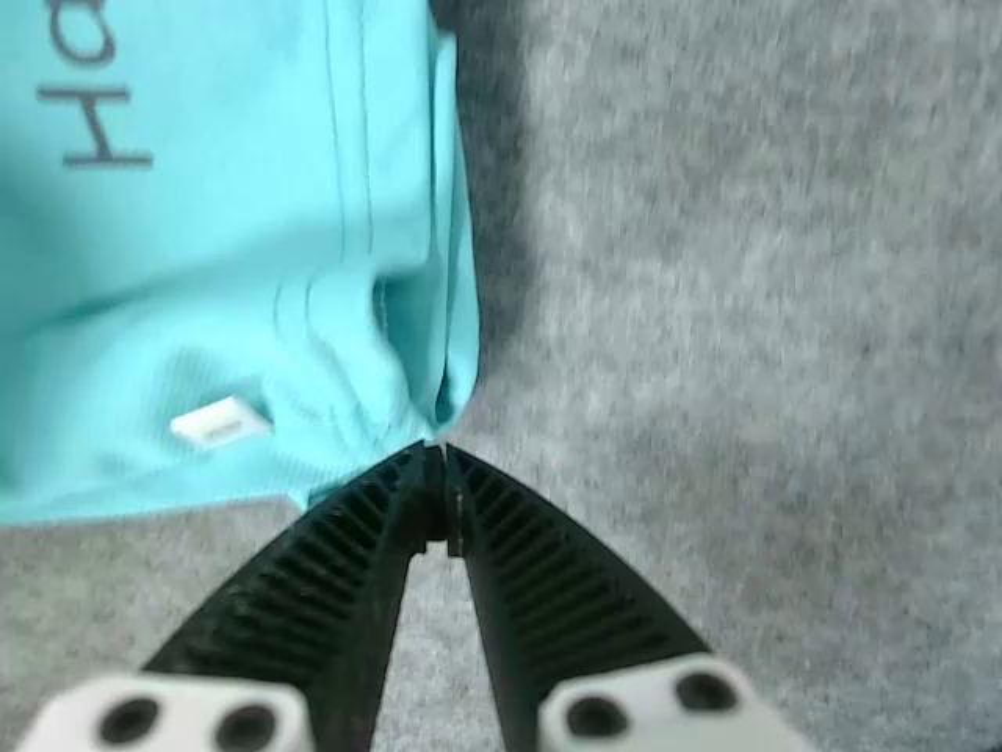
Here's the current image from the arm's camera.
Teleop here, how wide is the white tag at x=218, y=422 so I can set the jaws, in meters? approximately 0.01 m
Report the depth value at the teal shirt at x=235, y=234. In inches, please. approximately 6 in
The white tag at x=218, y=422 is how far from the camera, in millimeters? approximately 169 mm
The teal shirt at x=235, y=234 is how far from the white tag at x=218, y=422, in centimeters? approximately 4 cm
